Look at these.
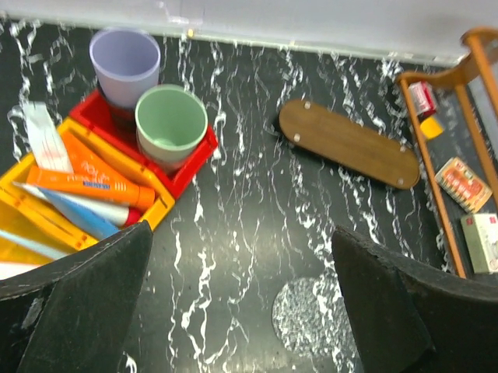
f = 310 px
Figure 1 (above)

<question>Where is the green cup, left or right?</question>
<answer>left</answer>
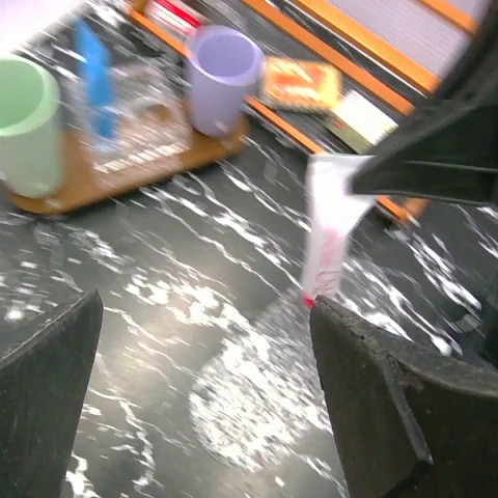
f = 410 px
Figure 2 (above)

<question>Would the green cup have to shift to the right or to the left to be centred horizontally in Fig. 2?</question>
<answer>right</answer>
